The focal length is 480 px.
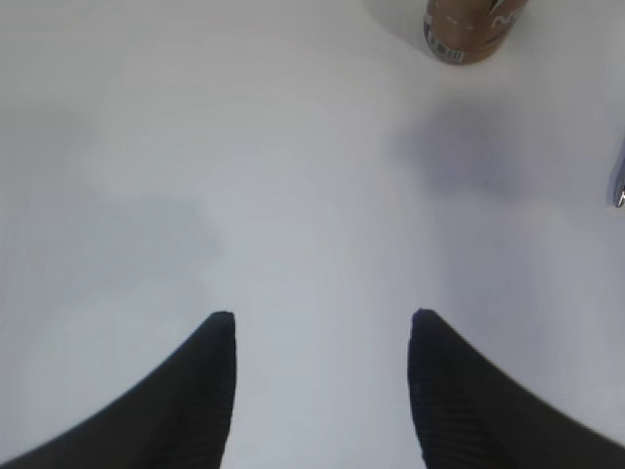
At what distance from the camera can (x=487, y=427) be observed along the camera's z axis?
71 mm

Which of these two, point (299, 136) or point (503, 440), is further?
point (299, 136)

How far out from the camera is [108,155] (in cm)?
37.2

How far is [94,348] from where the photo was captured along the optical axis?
1.169 ft

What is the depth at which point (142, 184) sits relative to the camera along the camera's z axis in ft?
1.20

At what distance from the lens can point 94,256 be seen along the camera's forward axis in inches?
14.33

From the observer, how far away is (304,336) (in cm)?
34.0

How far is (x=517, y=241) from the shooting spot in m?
0.33

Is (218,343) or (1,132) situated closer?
(218,343)

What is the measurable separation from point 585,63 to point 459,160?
11.1cm

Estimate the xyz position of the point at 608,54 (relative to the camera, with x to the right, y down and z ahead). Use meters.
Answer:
(0.208, -0.115, 0.341)

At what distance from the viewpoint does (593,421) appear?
1.031 feet

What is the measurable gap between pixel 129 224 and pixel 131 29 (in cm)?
15.5

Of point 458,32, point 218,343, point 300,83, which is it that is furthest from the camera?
point 300,83

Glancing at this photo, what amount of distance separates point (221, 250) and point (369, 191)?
0.12 metres

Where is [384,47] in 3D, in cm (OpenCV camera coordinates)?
(5.3, -12.7, 35.9)

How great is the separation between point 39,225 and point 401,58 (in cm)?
30.2
